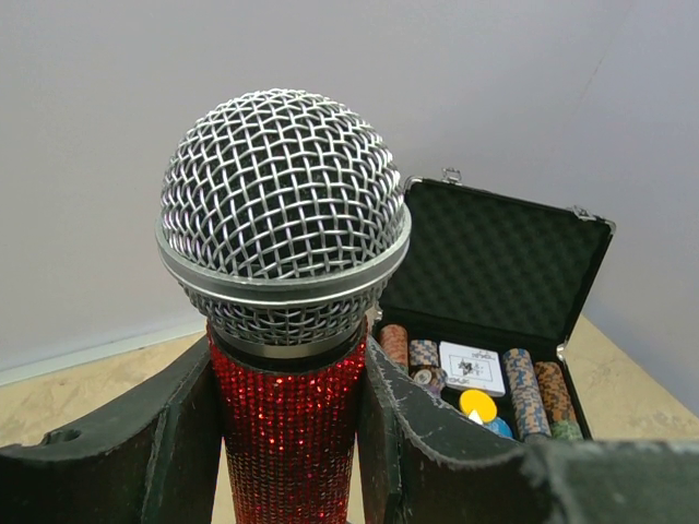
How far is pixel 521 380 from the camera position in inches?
26.28

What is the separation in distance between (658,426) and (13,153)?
2.948 ft

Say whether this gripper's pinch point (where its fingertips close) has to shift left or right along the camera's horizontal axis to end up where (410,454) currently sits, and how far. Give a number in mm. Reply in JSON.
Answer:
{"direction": "right", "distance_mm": 27}

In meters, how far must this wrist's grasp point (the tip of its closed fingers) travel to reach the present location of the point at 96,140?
0.421

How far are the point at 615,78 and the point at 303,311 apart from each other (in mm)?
866

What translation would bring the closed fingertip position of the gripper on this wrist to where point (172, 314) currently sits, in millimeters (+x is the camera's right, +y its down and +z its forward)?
(-235, 50, 503)

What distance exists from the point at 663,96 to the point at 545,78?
0.546 feet

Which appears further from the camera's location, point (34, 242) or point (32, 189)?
point (34, 242)

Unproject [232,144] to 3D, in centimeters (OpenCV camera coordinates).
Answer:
(-2.1, -2.1, 8.4)

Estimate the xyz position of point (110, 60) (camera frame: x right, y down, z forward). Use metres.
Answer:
(-0.225, -0.190, 0.425)

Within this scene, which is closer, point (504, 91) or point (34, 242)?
point (34, 242)

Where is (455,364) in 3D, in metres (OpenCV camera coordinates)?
(0.151, 0.147, 0.684)

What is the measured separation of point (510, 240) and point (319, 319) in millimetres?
644

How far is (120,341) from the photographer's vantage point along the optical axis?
61.8 cm

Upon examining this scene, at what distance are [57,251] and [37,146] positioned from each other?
0.417 feet

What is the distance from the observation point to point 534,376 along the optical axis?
2.224 ft

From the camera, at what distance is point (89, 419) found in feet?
0.258

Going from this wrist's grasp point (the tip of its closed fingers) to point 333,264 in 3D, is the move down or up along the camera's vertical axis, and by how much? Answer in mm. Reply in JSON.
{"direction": "up", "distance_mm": 25}

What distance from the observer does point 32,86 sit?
0.403 metres

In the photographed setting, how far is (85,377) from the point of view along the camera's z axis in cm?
56.8

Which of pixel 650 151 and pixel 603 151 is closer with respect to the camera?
pixel 650 151

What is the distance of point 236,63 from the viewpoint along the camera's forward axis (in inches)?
19.31

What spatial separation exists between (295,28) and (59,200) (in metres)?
0.311

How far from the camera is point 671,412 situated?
743mm

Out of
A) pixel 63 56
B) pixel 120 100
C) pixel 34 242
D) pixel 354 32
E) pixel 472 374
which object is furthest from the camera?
pixel 472 374

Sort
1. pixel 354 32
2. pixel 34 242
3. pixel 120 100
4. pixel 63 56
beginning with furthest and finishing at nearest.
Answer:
1. pixel 354 32
2. pixel 34 242
3. pixel 120 100
4. pixel 63 56

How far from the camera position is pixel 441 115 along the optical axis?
2.263ft
